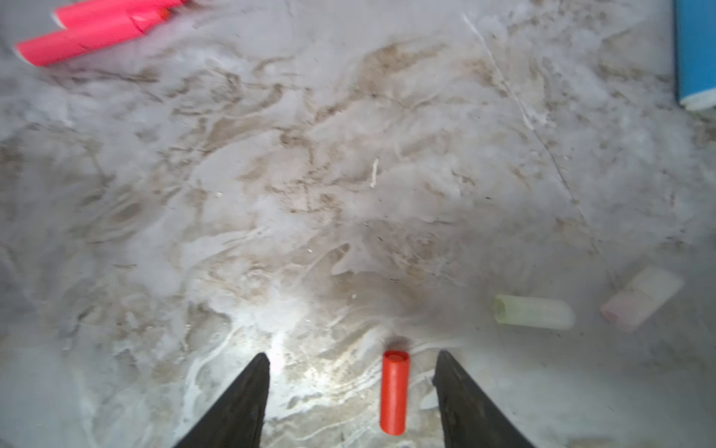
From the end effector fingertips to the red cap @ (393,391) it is 6.6 centimeters.
